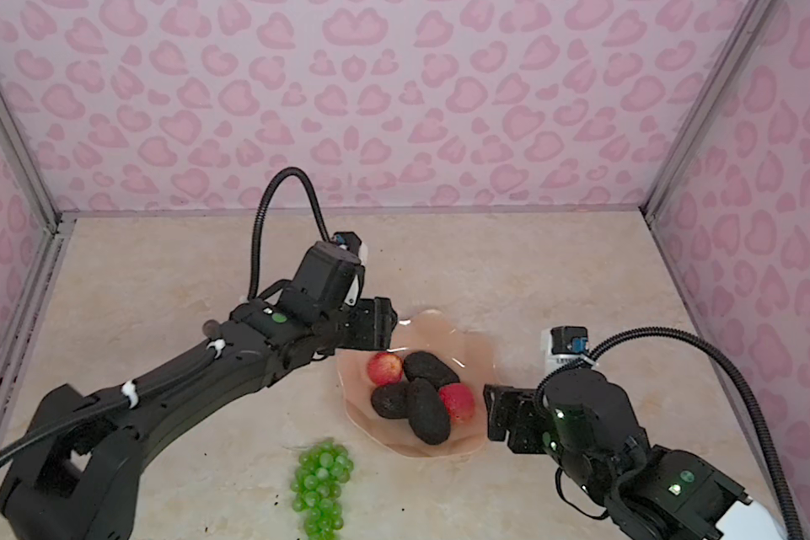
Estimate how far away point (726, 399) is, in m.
1.009
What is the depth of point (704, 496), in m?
0.528
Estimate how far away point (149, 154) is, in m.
1.169
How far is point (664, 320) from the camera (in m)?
1.067
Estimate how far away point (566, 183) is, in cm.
122.2
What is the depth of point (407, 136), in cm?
114.4
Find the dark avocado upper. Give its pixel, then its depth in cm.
(389, 400), 91.6 cm
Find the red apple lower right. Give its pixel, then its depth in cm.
(460, 403), 90.0 cm
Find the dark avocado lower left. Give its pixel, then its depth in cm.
(426, 412), 87.8 cm
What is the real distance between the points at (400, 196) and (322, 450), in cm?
55.7
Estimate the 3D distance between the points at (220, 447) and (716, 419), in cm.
75.3
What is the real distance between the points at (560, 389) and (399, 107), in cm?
63.9
